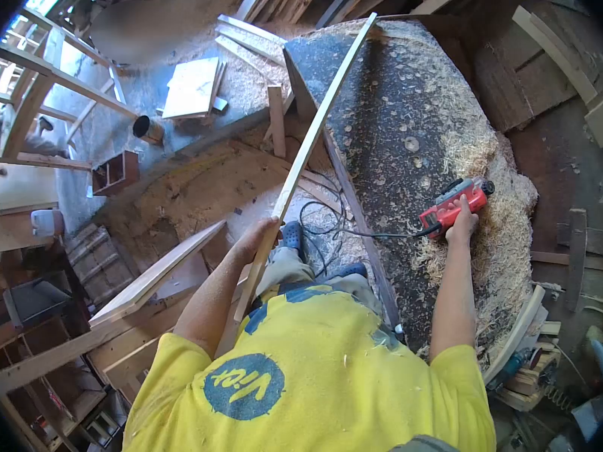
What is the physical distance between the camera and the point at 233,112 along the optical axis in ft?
3.477

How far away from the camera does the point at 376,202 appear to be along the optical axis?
2.054 feet

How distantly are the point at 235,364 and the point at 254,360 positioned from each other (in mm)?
20

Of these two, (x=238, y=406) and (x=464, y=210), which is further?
(x=464, y=210)

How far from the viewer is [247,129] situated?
1.265 metres

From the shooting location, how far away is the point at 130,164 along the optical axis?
3.476ft

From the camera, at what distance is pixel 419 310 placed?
0.608 meters

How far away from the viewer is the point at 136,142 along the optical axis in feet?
3.344

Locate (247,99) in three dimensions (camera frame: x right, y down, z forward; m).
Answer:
(-0.281, -0.653, 1.047)

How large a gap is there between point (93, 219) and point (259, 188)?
1.294 metres

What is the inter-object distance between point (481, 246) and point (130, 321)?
1063mm

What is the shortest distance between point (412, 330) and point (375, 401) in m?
0.555

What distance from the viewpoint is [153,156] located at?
110.3 centimetres

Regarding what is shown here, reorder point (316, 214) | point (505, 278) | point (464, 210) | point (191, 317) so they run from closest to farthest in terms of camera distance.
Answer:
point (191, 317)
point (464, 210)
point (505, 278)
point (316, 214)

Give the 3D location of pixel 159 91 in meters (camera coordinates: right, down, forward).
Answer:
(-0.875, -0.827, 1.048)

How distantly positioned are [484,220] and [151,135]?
1550 millimetres

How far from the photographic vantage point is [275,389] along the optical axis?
0.537 feet

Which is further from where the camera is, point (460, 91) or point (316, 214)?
point (316, 214)

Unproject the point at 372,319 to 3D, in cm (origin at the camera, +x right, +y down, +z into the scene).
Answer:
(12.7, 16.8, 37.7)

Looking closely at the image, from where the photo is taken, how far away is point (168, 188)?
1.365m

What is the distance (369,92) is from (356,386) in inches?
29.70

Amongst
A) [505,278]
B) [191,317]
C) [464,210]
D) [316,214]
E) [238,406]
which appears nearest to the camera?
[238,406]

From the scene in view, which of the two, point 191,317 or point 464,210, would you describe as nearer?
point 191,317
